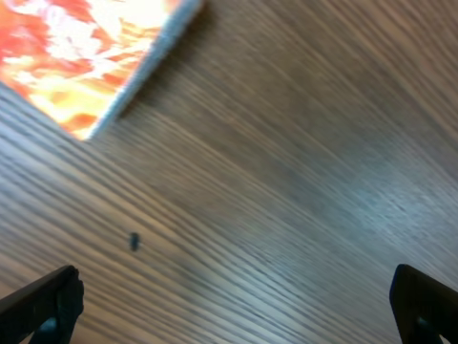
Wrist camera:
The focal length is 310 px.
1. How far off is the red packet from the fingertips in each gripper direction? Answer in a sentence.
Expressed in the hand's own frame, the displacement to the red packet is 0.057 m left, 0.063 m up and 0.046 m forward.
